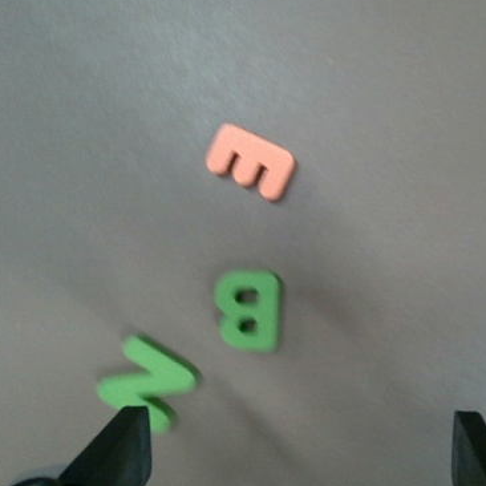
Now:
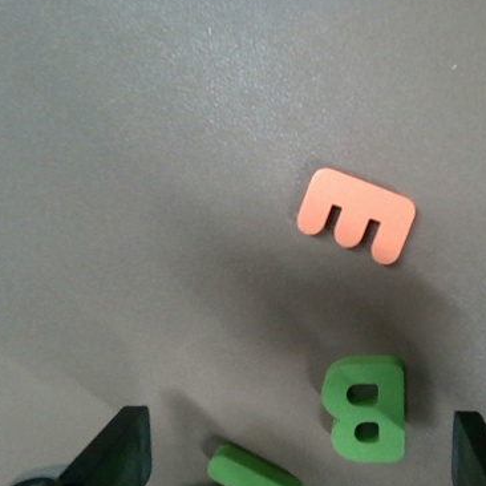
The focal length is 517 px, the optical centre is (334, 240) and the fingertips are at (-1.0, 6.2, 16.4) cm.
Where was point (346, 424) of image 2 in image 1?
[232, 319]
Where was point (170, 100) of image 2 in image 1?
[120, 67]
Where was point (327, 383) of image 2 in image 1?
[219, 287]
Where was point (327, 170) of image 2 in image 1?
[231, 126]
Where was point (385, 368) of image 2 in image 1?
[264, 277]
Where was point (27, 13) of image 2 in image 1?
out of view
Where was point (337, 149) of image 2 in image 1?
[241, 113]
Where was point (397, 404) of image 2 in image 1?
[273, 306]
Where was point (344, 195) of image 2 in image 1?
[242, 146]
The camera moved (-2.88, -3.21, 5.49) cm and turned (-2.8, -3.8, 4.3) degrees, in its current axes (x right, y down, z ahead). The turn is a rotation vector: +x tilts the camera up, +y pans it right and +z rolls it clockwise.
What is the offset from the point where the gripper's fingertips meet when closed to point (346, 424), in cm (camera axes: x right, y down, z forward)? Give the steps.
In image 1: (232, 319)
Lens distortion: small
Without the rotation = (232, 319) rotated by (2.8, 3.8, -4.3) degrees = (273, 299)
Disparity in y = 299 - 424 = -125 px
Pixels from centre = 299 - 240 = 59 px
Depth = (focal length × move down - pixels from centre × move ahead) / disparity = (517 × (-3.21) - 59 × 5.49) / (-125) = (-1659.57 - 323.91) / (-125) = -1983.48 / (-125) = 15.9 cm
Right of the camera = (x - centre x) × depth / focal length = (346 - 334) × 15.9 / 517 = 0.4 cm
Down from the camera = (y - centre y) × depth / focal length = (424 - 240) × 15.9 / 517 = 5.7 cm
Offset = (right, down, depth) - fingertips = (0.4, 5.7, 15.9) - (-1.0, 6.2, 16.4) = (1.4, -0.5, -0.5) cm
Between the fingers? yes
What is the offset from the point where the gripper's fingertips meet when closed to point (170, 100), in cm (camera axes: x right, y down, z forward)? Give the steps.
In image 1: (120, 67)
Lens distortion: small
Without the rotation = (120, 67) rotated by (2.8, 3.8, -4.3) degrees = (143, 59)
Disparity in y = 59 - 100 = -41 px
Pixels from centre = 59 - 240 = -181 px
Depth = (focal length × move down - pixels from centre × move ahead) / disparity = (517 × (-3.21) - (-181) × 5.49) / (-41) = (-1659.57 - (-993.69)) / (-41) = -665.88 / (-41) = 16.2 cm
Right of the camera = (x - centre x) × depth / focal length = (170 - 334) × 16.2 / 517 = -5.1 cm
Down from the camera = (y - centre y) × depth / focal length = (100 - 240) × 16.2 / 517 = -4.4 cm
Offset = (right, down, depth) - fingertips = (-5.1, -4.4, 16.2) - (-1.0, 6.2, 16.4) = (-4.1, -10.6, -0.2) cm
Between the fingers? no
